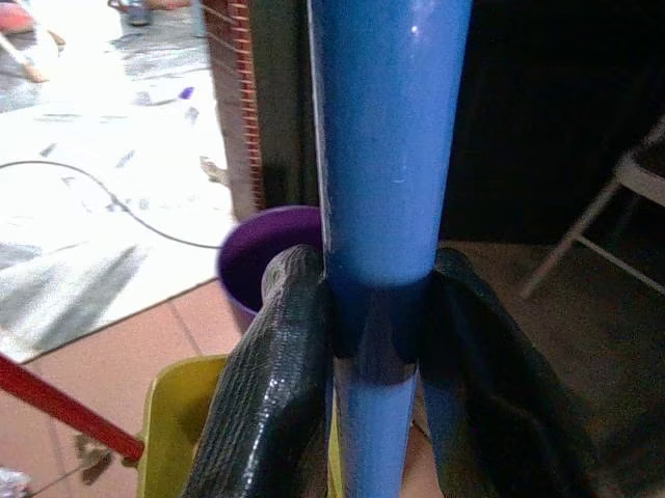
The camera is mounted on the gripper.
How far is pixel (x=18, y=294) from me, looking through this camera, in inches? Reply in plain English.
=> Measured from the camera, pixel (x=18, y=294) is 40.3 inches away.
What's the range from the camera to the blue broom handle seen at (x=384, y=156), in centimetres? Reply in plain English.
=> The estimated depth of the blue broom handle seen at (x=384, y=156) from the camera is 6.3 centimetres.
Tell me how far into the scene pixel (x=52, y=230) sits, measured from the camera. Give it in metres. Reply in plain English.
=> The camera sees pixel (x=52, y=230) at a depth of 1.185 metres.
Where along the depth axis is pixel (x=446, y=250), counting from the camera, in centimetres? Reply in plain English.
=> The distance between the lens and pixel (x=446, y=250) is 8.9 centimetres.
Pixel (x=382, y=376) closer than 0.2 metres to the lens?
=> yes
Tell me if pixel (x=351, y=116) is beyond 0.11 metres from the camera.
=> no
